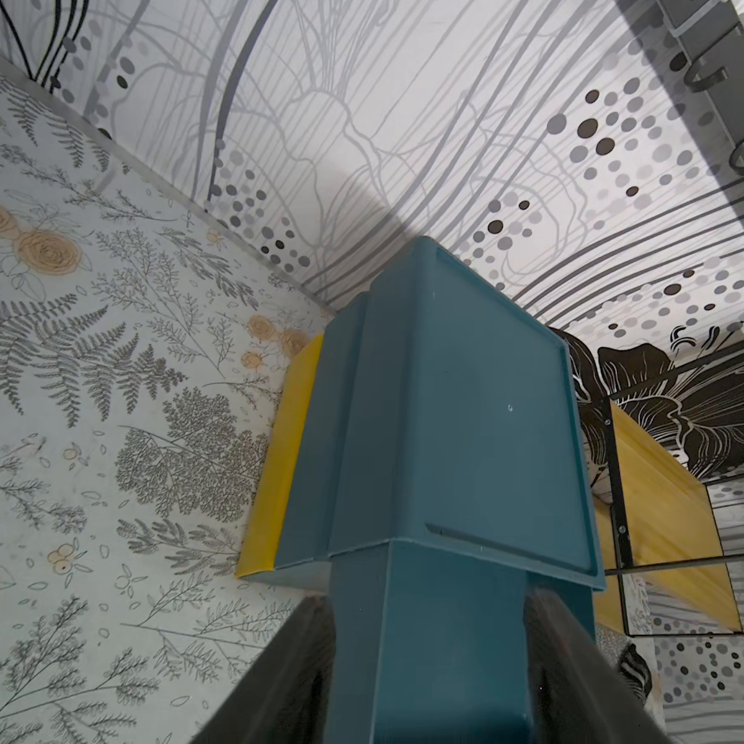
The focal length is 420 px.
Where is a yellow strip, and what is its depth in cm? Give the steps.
Position in the image: (263, 531)
Edge pixels: (253, 573), (306, 346)
Span in the image = √((306 - 253)² + (573 - 346)²) = 233 px
Real span ≈ 19.7 cm
Distance from the camera = focal length × real span / span in the image = 420 × 19.7 / 233 = 35.5 cm
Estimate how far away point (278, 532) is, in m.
0.31
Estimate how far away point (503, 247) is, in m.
0.47
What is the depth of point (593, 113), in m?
0.36
